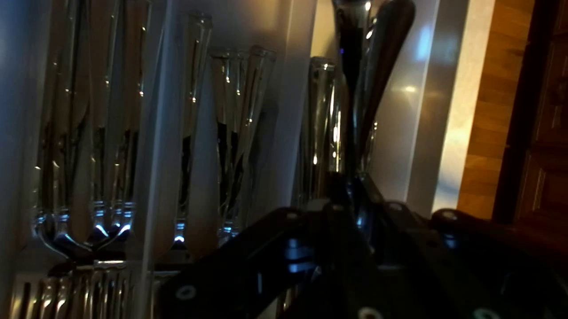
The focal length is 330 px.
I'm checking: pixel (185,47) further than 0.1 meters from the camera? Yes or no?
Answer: yes
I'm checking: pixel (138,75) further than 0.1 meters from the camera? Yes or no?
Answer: yes
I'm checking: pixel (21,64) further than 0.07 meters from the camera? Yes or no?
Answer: yes
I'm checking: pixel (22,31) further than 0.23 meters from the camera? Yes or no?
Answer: no
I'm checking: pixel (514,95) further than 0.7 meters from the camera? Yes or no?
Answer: yes
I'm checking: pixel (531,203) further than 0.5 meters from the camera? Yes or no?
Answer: yes
